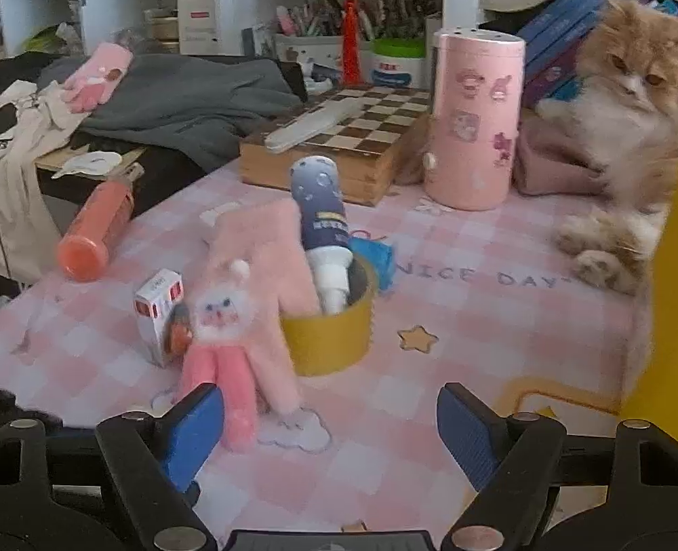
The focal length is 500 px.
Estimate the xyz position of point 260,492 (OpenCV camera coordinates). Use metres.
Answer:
(-0.038, 0.105, 0.228)

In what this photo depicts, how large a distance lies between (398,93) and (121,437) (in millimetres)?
629

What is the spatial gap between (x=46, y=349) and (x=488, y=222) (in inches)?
14.82

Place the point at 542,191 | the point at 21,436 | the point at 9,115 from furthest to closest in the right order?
the point at 9,115 > the point at 542,191 > the point at 21,436

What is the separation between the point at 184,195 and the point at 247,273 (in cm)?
24.5

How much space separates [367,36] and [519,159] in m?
0.42

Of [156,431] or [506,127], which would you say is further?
[506,127]

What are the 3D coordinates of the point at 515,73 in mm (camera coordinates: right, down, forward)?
(154, -174, 397)

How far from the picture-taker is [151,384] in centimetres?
28.4

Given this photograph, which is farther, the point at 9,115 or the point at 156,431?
the point at 9,115

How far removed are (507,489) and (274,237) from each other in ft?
0.78

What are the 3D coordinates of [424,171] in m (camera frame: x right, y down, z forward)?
(0.083, -0.100, 0.480)

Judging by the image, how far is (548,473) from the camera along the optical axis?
70 millimetres

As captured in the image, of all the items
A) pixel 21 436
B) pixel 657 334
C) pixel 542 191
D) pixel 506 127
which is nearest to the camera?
pixel 21 436

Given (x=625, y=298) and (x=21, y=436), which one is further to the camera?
(x=625, y=298)

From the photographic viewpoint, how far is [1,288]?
1.02 meters

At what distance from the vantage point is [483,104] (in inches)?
15.92

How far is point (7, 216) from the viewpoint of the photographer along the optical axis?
60.1cm

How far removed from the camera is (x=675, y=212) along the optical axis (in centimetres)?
23.9

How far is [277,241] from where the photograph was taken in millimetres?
289

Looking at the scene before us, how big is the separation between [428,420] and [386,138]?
0.31m

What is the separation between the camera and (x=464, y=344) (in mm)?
316

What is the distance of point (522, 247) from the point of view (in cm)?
41.0
